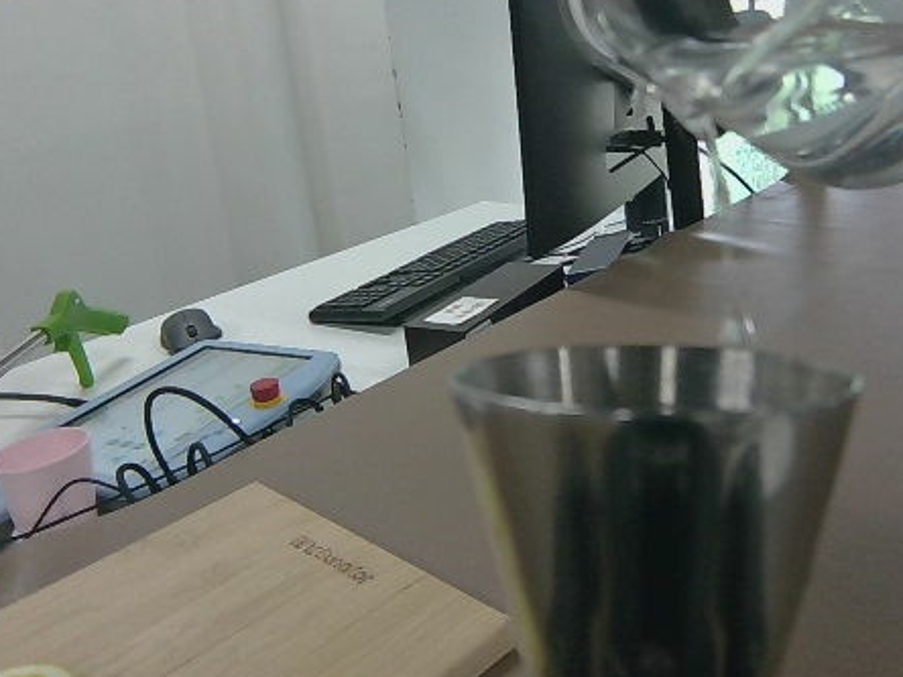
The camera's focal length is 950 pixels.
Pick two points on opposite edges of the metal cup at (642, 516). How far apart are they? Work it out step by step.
Physical size ≈ 5.9 cm
Opposite edges: (487, 516), (820, 516)
Apparent size = 820 - 487 = 333 px
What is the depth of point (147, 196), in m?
2.596
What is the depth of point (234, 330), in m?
1.262
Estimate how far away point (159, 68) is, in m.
2.611
